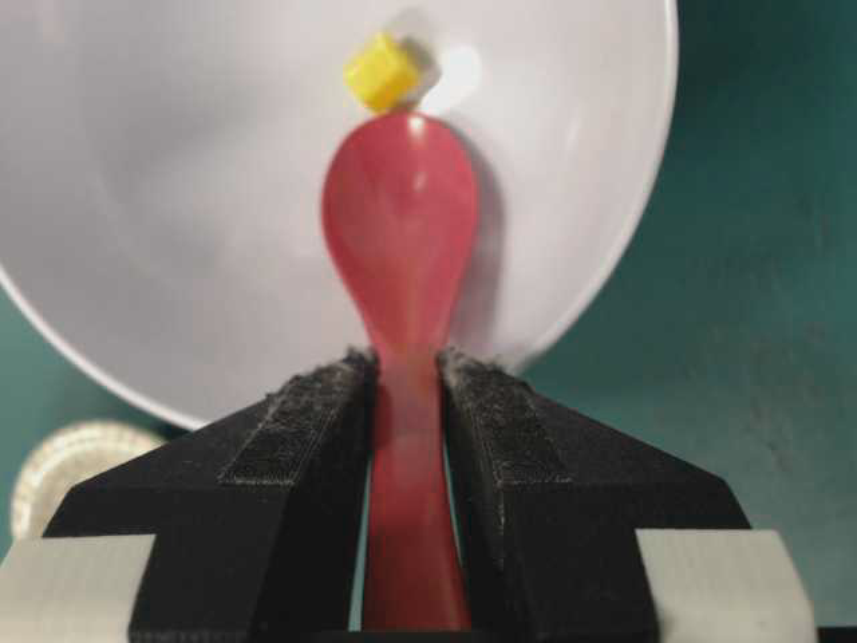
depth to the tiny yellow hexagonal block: 209 mm
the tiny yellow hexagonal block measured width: 15 mm
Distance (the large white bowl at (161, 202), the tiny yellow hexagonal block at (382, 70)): 64 mm
